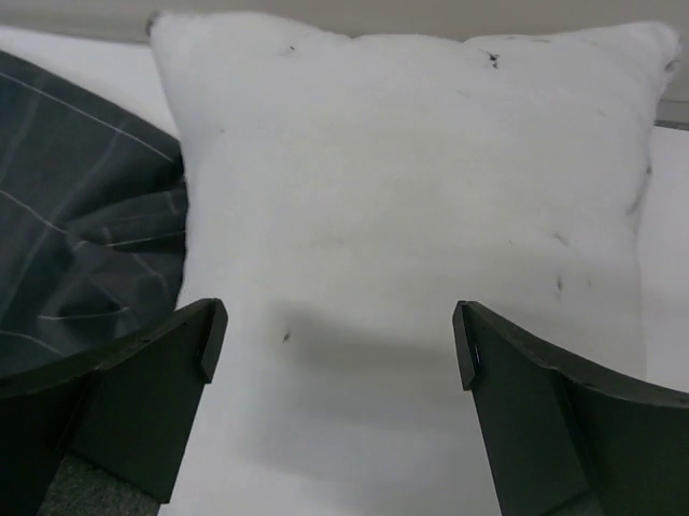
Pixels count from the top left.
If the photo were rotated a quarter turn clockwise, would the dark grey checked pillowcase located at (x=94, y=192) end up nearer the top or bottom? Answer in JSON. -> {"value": "top"}
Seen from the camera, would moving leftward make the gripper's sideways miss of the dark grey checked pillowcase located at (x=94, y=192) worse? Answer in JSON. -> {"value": "no"}
